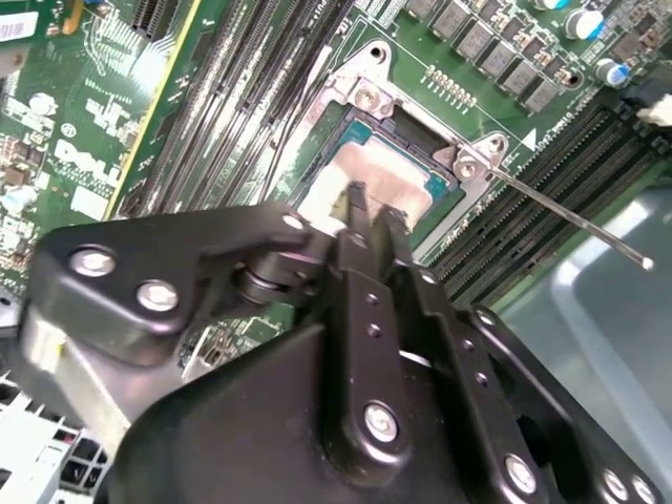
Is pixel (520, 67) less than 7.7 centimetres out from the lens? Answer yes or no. no
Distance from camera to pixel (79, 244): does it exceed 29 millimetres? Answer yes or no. yes
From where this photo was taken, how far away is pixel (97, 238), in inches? approximately 2.8 inches
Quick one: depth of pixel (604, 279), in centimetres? approximately 16.8 centimetres
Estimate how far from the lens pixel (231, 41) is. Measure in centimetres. approximately 13.8 centimetres
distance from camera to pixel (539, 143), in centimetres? approximately 15.6 centimetres
